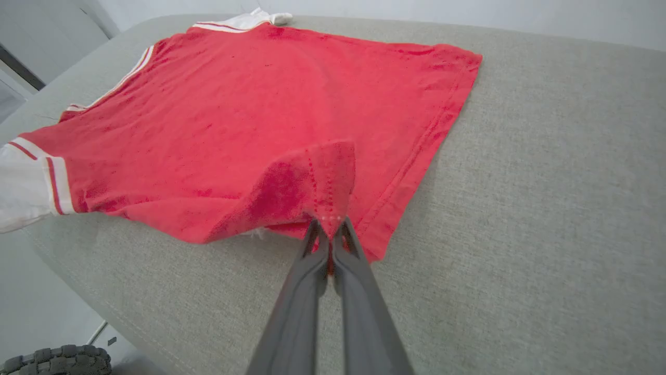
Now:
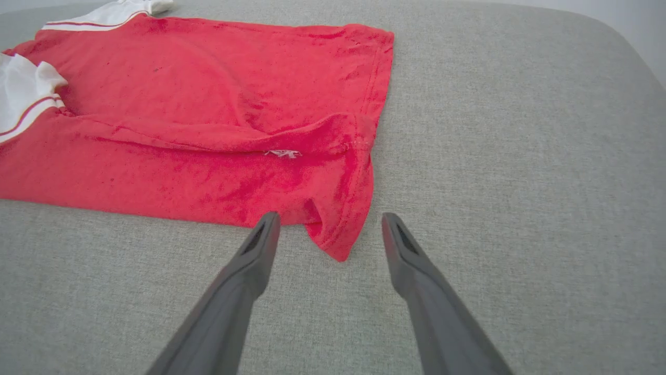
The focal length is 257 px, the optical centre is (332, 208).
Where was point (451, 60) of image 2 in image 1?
[540, 86]
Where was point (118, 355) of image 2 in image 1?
[177, 272]
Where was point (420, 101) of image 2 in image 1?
[497, 118]
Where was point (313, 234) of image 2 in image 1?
moved
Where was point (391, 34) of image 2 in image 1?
[479, 56]
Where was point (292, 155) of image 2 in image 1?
moved
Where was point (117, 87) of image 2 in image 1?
[235, 74]
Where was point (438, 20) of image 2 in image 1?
[534, 50]
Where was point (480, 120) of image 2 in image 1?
[560, 145]
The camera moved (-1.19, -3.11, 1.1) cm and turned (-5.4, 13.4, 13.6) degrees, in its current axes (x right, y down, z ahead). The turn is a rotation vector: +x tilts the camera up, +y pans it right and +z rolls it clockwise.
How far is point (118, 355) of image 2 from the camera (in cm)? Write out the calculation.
Same point in image 1: (177, 272)
Lens distortion: too large to triangulate
Depth: about 16.3 cm
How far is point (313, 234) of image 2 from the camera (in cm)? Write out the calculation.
Same point in image 1: it moved, so can't triangulate
Depth: about 17.1 cm
